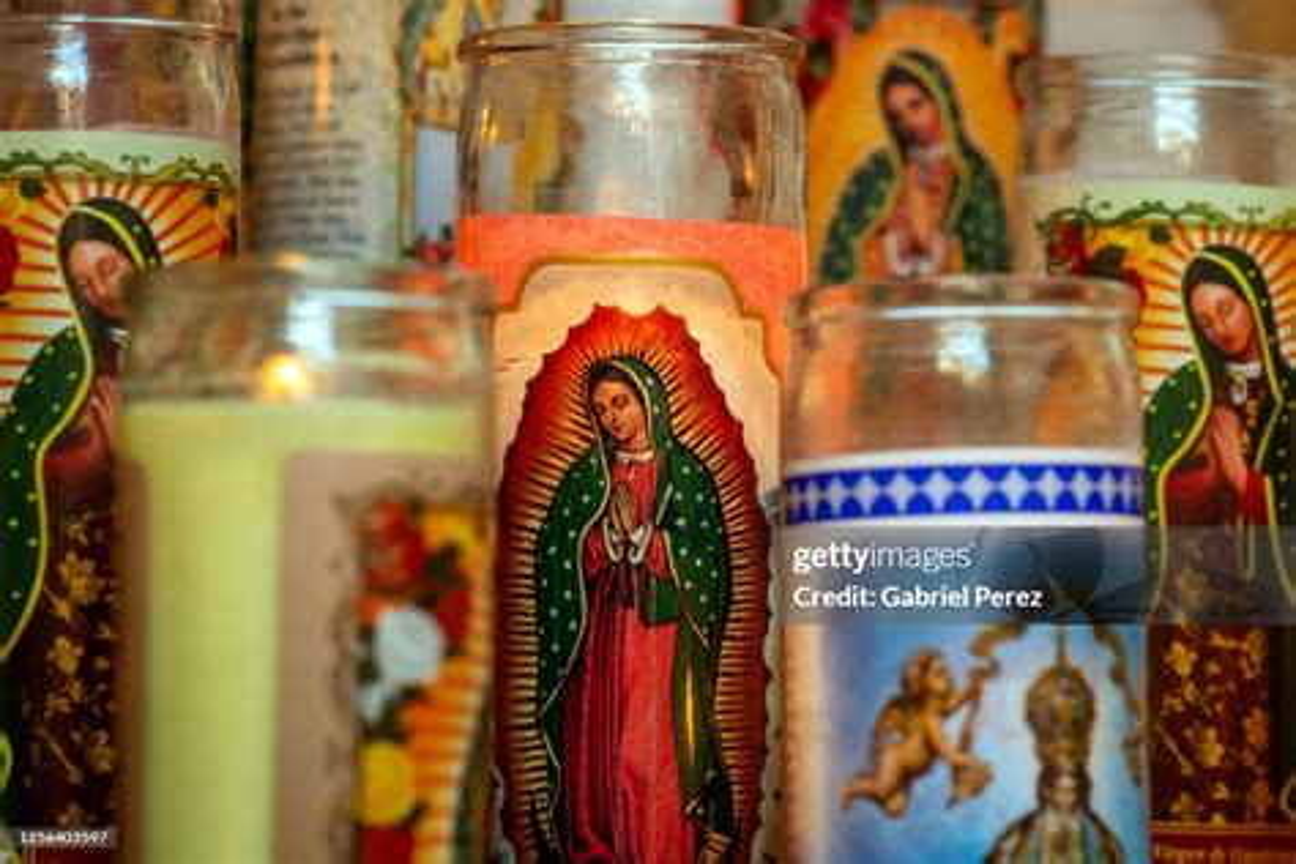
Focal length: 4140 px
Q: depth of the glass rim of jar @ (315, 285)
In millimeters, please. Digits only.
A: 679
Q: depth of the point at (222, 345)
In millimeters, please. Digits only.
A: 679
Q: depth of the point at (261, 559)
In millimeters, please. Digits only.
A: 669
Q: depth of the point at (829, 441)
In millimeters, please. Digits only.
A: 725
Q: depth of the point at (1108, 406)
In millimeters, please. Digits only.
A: 722
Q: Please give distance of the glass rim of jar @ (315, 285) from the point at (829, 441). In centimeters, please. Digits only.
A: 10.1
